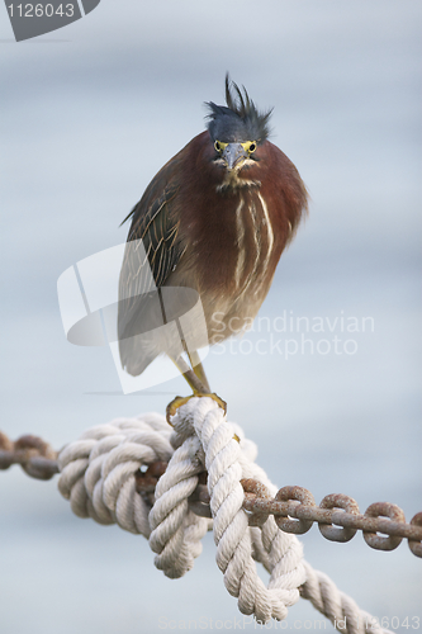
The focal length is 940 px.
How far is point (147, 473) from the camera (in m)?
0.73
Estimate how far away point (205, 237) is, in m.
0.80
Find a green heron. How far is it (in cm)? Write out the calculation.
Location: (209, 232)
Edge pixels: (136, 374), (262, 113)
Span in pixels = sqrt((262 - 136)^2 + (374 - 113)^2) = 290 px
Physical span ≈ 25.0 cm
Distance = focal length * physical span / span in pixels = 940 * 25.0 / 290 = 81.0 cm
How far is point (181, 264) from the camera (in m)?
0.82
